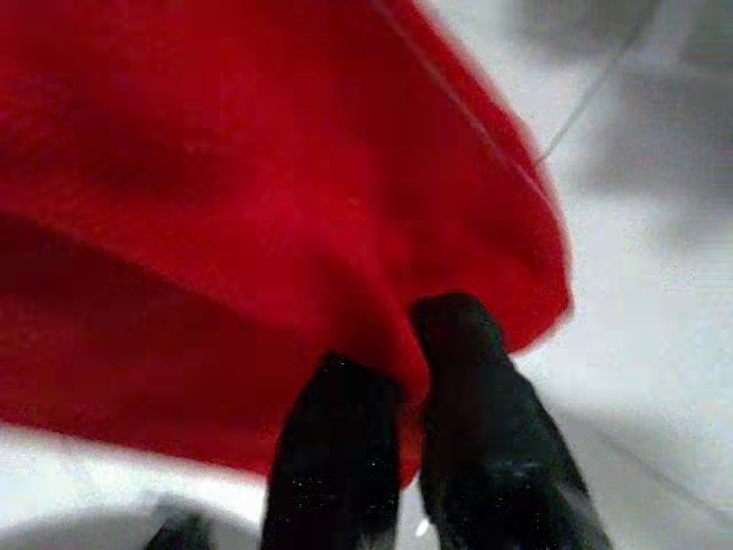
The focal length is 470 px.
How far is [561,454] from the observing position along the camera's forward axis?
6.0 centimetres

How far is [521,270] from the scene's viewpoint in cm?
10.3

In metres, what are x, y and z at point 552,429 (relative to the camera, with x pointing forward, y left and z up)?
(0.063, -0.027, -0.022)

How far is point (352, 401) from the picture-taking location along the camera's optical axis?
6.1 centimetres

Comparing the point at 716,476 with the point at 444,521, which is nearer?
the point at 444,521

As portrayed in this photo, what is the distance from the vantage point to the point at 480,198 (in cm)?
8.8

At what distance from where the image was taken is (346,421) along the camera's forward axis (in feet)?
0.195

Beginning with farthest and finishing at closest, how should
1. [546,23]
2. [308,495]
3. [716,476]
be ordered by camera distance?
1. [546,23]
2. [716,476]
3. [308,495]

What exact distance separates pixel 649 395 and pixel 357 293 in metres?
0.635

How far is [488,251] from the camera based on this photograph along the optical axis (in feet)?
0.328

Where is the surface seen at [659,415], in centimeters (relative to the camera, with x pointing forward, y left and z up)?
(55.5, -36.5, -17.9)

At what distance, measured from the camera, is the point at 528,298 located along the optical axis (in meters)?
0.105

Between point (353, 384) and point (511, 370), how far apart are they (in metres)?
0.023

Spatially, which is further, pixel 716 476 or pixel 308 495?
pixel 716 476

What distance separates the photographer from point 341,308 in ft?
0.211

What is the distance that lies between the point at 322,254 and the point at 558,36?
37.13 inches

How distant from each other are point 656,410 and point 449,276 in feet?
1.973

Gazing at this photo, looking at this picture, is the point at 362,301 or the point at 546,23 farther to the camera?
the point at 546,23

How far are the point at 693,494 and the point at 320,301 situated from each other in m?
0.651

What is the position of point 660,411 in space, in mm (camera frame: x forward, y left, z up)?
(556, -367, -175)

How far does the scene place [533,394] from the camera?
0.211 feet

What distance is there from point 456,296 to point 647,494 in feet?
2.030

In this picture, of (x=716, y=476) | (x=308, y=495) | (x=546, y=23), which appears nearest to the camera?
(x=308, y=495)
